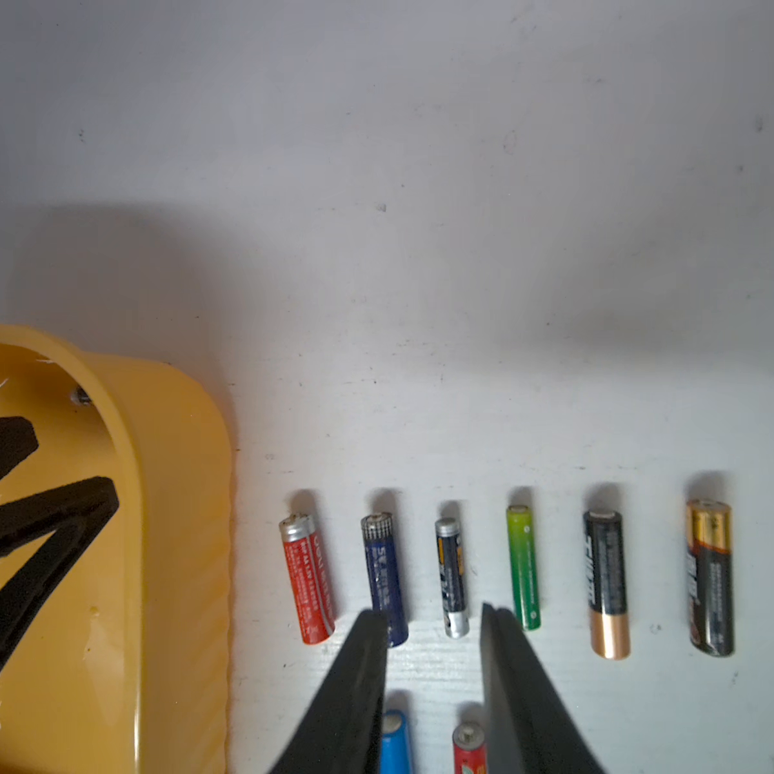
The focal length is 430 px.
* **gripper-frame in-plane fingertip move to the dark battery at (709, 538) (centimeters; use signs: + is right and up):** [+9.7, -2.4]
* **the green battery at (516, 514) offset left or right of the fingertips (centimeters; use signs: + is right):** +3.3
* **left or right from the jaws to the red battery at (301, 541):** left
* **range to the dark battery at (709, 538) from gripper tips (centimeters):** 11.2
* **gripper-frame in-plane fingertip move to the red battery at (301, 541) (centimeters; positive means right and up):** [-5.2, -4.3]
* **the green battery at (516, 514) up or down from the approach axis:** down
